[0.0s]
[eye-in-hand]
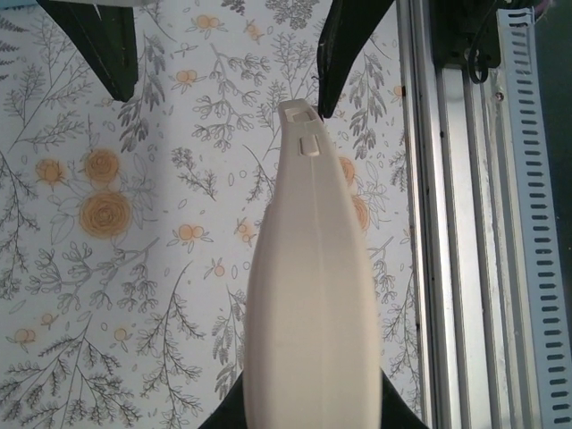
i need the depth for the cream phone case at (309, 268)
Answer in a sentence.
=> I'd say 6.5 cm.
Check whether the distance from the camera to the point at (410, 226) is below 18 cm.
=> No
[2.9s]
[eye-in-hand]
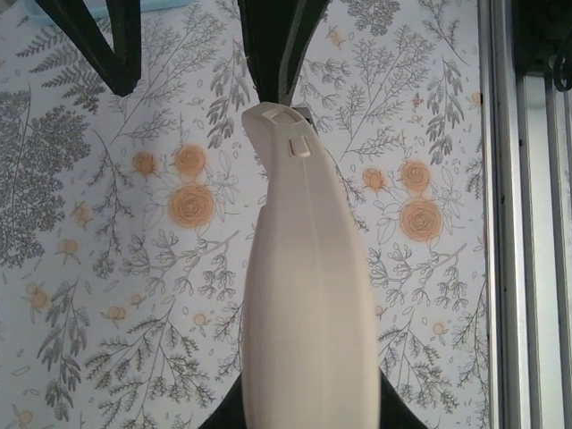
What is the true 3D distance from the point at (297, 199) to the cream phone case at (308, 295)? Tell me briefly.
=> Approximately 1.9 cm.
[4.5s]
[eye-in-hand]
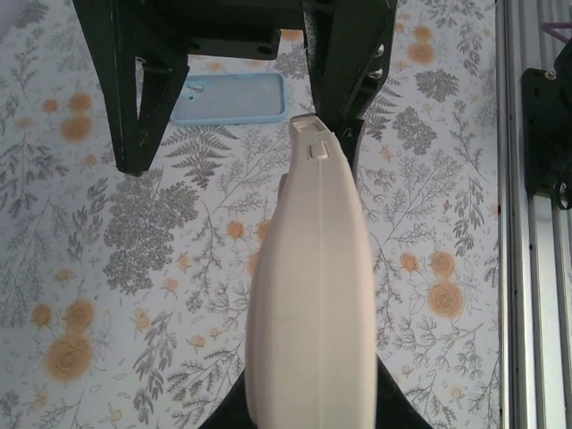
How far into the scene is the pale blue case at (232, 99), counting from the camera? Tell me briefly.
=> Close to 52.1 cm.
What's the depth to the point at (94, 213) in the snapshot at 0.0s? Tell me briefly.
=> Roughly 31.8 cm.
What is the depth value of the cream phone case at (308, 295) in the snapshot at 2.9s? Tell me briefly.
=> About 6.4 cm.
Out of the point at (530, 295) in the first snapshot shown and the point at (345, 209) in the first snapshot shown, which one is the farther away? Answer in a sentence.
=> The point at (530, 295) in the first snapshot shown is more distant.
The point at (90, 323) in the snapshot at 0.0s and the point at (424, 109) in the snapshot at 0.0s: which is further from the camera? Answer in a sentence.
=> It would be the point at (424, 109) in the snapshot at 0.0s.
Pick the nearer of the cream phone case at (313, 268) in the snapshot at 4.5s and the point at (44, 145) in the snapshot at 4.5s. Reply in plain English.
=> The cream phone case at (313, 268) in the snapshot at 4.5s, I think.
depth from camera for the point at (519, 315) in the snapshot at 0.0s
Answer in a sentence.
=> I'd estimate 34.9 cm.
